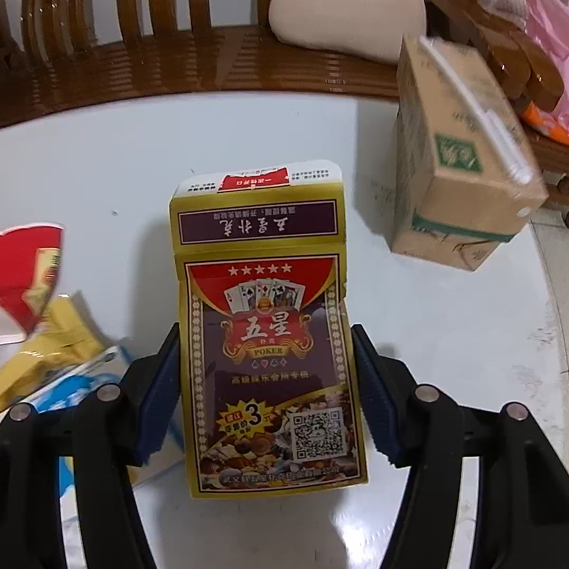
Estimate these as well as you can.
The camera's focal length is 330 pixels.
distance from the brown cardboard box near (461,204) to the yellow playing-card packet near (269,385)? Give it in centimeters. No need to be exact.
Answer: 10
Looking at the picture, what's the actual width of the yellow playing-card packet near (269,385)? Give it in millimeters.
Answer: 56
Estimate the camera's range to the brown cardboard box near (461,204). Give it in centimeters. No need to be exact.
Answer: 11
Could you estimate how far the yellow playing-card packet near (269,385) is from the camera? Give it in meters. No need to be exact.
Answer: 0.10
